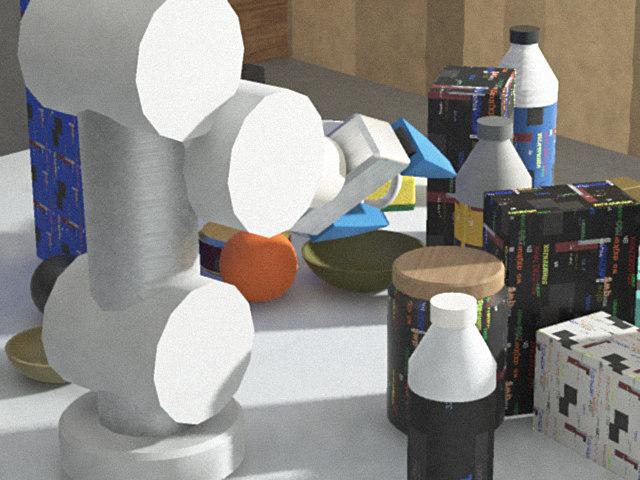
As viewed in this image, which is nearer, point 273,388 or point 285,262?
point 273,388

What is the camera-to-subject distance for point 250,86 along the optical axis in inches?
45.95

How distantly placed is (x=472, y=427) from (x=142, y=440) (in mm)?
229

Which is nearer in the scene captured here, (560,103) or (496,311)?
(496,311)

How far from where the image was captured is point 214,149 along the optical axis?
113.7cm

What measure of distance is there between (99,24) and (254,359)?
1.310ft

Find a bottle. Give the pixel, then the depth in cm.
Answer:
(451, 396), 113.4 cm

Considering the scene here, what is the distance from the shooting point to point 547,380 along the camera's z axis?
1267 millimetres

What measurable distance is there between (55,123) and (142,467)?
0.460 meters

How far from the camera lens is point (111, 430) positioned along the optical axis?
1.214 metres

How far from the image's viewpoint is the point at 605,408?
121.9cm

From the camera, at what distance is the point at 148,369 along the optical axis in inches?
45.46

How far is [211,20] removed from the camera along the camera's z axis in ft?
3.682

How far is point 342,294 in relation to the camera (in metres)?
1.546

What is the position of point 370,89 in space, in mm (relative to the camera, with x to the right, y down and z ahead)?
(157, -467, 5444)

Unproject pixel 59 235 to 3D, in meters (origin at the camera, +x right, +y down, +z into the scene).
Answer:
(-0.236, -0.004, 1.588)

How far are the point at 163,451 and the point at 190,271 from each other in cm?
12.3

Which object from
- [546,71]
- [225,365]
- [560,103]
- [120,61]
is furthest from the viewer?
[560,103]
